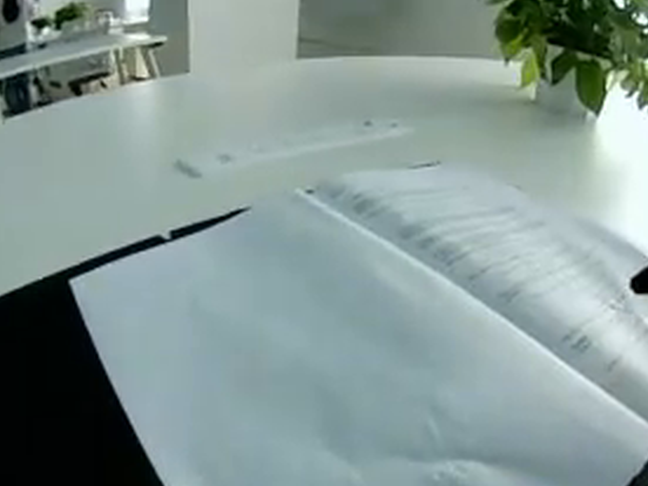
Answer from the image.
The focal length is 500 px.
> Hey, which is nearer the camera, the potted plant at pixel <583, 15> or the point at <621, 416>?
the point at <621, 416>
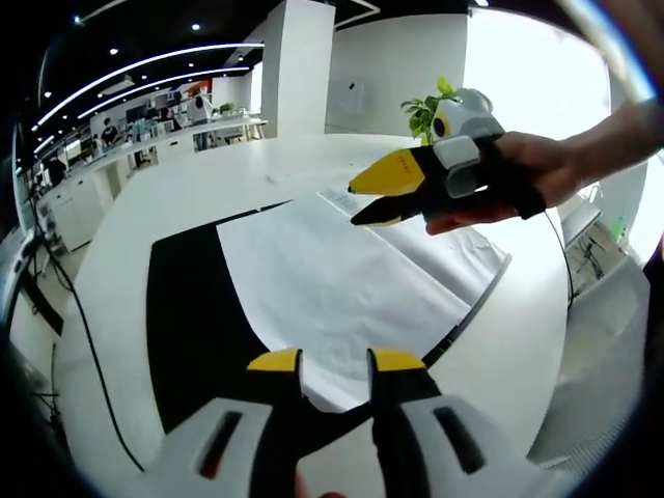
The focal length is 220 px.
> Hey, which is nearer the camera, the point at <298, 272> or the point at <227, 393>?
the point at <227, 393>
